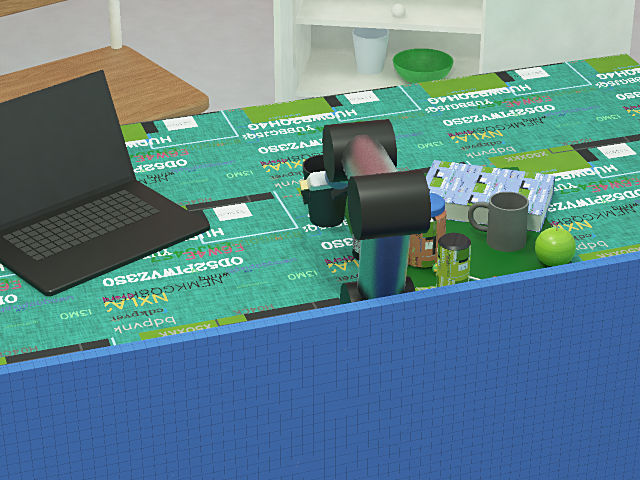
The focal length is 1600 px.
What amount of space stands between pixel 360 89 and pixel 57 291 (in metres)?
1.41

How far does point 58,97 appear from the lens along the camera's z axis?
2.91 metres

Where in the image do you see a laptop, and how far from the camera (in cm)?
(76, 190), 292.9 cm

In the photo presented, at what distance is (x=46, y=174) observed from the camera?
2.89 metres

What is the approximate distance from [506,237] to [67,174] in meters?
0.81

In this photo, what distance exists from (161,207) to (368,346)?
0.80 metres

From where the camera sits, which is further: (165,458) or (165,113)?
(165,113)

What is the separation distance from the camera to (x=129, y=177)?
299.8cm

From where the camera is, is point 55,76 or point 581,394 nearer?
point 581,394

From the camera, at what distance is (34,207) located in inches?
113.29

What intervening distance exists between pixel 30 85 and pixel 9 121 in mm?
933

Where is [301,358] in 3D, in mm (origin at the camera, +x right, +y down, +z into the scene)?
(-25, 163, 2197)

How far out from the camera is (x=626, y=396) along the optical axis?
7.969ft

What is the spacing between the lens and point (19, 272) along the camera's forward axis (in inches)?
106.90

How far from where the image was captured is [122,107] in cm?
365.5

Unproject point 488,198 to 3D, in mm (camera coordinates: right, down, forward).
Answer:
(304, -75, 2890)

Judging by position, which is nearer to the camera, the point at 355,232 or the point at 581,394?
the point at 355,232

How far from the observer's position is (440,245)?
8.388 ft
